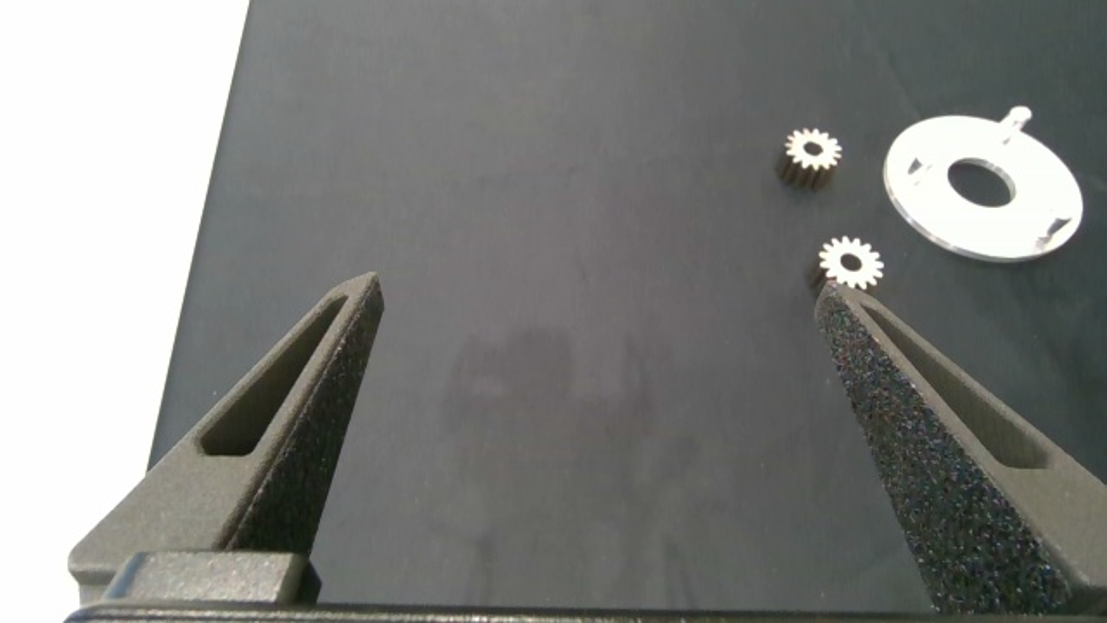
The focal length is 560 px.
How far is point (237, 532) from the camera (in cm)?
6.7
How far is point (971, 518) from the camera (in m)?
0.078
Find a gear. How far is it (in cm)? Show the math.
Pixel: (813, 149)
Endpoints: (798, 186), (820, 131)
Size in pixels = √((820 - 798)² + (186 - 131)²) = 59 px
Physical size ≈ 4.5 cm
Depth = focal length × physical size / size in pixels = 560 × 4.5 / 59 = 42.7 cm
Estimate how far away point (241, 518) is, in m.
0.069
